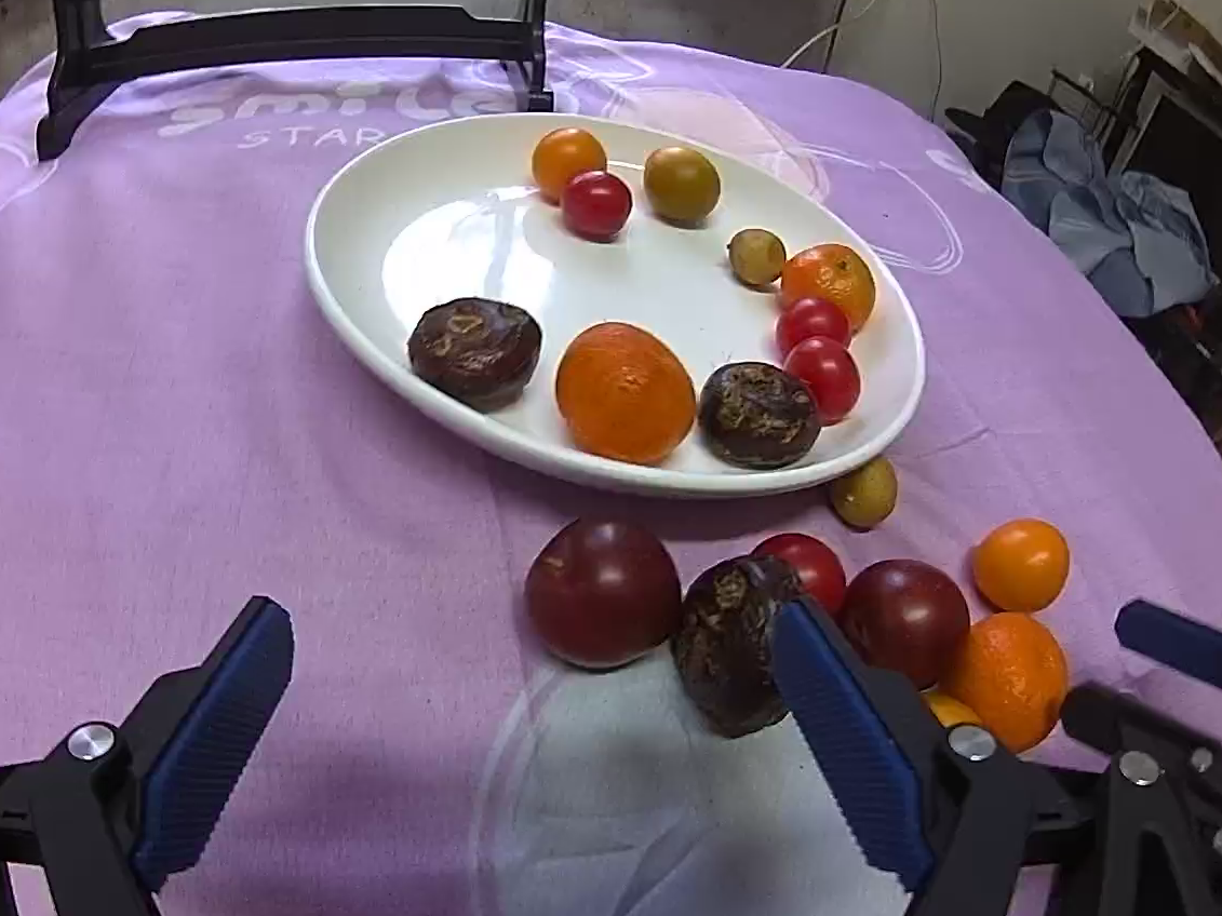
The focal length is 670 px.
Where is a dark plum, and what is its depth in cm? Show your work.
Location: (602, 592)
Edges: (524, 594), (681, 594)
Size in pixels = 681 − 524 = 157 px
True size ≈ 3.9 cm
Distance = focal length × true size ÷ size in pixels = 670 × 3.9 ÷ 157 = 16.6 cm
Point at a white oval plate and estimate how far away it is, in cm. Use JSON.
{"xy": [367, 258], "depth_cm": 25.7}
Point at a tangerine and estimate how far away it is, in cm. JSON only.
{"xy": [1005, 679], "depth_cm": 14.1}
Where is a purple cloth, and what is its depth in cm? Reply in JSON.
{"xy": [54, 420], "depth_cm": 19.4}
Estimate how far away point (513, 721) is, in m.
0.158
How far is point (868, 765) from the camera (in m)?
0.073
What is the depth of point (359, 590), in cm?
17.6
